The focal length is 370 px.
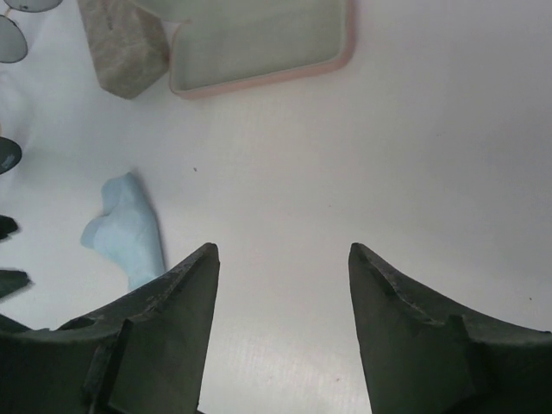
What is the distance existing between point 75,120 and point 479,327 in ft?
1.45

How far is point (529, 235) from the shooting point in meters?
0.20

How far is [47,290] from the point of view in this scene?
15.59 inches

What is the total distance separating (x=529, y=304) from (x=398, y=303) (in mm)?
159

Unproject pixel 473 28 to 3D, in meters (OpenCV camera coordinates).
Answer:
(0.124, -0.111, 0.226)

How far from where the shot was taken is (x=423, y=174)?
0.755 feet

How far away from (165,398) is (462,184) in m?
0.20

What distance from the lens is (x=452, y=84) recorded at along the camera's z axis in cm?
22.8

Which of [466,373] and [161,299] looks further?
[161,299]

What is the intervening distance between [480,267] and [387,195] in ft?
0.23

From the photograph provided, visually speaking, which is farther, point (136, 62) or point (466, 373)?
point (136, 62)

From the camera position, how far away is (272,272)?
27.3 cm

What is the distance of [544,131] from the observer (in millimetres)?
202

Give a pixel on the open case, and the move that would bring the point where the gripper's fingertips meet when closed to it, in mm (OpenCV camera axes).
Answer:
(264, 34), offset (-12, -156, 149)

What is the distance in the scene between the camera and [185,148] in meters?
0.33

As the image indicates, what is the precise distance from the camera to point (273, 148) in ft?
0.93

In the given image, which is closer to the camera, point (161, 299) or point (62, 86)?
point (161, 299)

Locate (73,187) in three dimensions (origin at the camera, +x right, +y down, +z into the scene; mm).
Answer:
(-213, -20, 396)
